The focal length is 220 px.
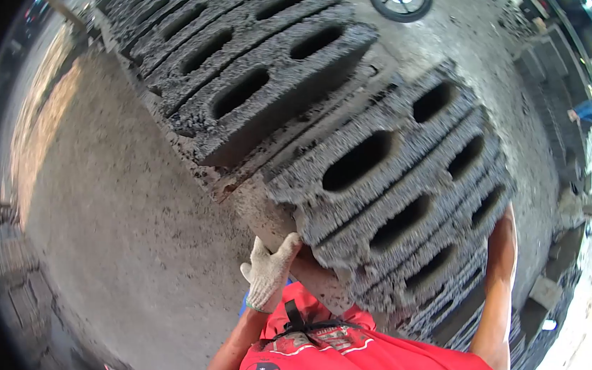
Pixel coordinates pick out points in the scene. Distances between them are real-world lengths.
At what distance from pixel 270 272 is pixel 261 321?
9.5 centimetres

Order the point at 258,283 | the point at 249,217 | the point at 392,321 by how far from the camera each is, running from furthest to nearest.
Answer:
the point at 249,217, the point at 258,283, the point at 392,321

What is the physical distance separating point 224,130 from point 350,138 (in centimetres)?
13.5

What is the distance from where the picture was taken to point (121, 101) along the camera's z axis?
4.392ft

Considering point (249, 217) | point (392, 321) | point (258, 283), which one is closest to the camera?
point (392, 321)

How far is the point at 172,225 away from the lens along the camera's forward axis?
130.1 cm

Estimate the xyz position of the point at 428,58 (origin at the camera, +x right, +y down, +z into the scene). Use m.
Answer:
(0.920, -0.904, 1.144)

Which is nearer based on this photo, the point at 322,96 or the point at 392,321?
the point at 392,321

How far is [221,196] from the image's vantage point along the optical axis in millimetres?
387

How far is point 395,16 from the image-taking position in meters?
1.10

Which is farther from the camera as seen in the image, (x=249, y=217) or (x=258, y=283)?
(x=249, y=217)

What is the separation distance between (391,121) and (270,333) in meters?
0.47

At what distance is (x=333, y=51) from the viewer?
22.5cm

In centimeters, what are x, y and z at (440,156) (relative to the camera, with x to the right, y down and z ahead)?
(15.6, -3.1, 19.9)

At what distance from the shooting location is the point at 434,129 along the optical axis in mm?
199

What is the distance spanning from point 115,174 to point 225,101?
1.70 meters

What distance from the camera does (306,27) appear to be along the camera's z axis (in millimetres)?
220

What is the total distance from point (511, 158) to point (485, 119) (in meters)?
1.76

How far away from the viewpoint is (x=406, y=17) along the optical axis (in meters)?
1.11

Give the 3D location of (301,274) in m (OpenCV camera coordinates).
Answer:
(0.008, 0.154, 0.356)

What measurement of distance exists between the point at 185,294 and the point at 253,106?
1579 mm

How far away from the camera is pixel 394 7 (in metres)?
1.07
